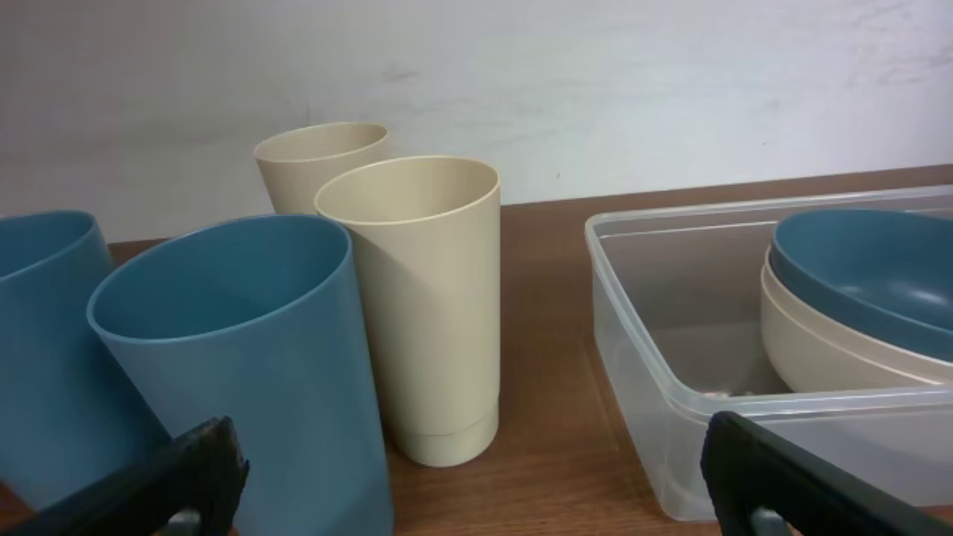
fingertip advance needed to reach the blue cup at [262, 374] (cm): 6.4
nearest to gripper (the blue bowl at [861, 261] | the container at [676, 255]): container
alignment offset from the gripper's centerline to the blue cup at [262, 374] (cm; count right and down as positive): [-7.5, 3.5]
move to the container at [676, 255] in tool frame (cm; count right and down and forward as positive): [14.7, 7.7, 25.7]
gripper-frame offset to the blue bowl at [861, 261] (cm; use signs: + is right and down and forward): [27.8, 7.6, 24.5]
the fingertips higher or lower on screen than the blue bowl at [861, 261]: lower
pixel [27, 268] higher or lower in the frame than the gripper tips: higher
